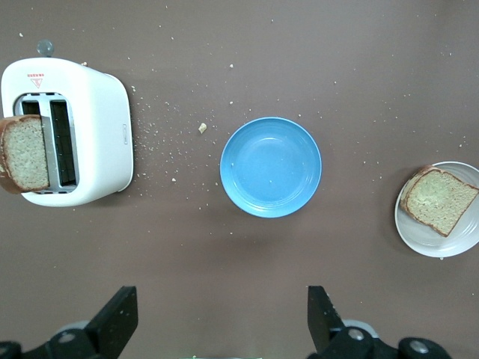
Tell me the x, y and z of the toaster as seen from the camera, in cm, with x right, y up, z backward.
-23.4, 11.4, -42.3
